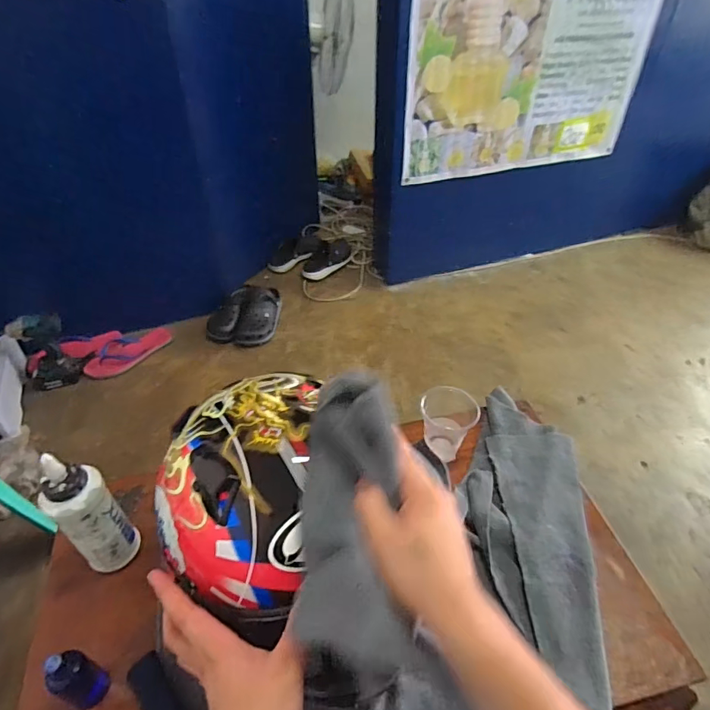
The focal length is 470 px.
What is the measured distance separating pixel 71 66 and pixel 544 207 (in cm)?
162.6

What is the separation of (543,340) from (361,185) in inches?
44.73

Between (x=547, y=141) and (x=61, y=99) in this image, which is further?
(x=547, y=141)

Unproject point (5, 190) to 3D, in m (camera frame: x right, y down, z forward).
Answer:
(-1.027, -0.483, 1.388)

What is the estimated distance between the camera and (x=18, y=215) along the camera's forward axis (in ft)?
4.709

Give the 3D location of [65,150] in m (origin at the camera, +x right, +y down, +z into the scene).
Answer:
(-0.869, -0.614, 1.419)

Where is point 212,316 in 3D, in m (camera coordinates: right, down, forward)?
(-0.485, -0.131, 1.607)

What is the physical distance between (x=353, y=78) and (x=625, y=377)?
5.440 feet

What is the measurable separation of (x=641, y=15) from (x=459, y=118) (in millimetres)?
646

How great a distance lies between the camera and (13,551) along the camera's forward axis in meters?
1.130

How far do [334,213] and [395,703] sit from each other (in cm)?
188.0

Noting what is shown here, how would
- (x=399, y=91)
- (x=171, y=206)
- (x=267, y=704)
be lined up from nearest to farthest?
1. (x=267, y=704)
2. (x=399, y=91)
3. (x=171, y=206)

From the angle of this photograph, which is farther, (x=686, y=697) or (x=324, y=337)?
(x=324, y=337)

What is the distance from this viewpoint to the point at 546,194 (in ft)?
5.926

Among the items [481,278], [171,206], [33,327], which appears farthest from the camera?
[481,278]

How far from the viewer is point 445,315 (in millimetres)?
1749

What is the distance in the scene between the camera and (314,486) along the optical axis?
37.5 centimetres

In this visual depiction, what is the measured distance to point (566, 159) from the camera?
172.2cm

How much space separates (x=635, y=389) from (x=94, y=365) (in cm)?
169.3

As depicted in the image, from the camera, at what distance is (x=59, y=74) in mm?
1280

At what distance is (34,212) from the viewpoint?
57.43 inches

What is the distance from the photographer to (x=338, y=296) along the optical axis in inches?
67.24

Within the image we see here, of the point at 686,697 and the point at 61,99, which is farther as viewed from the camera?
the point at 61,99
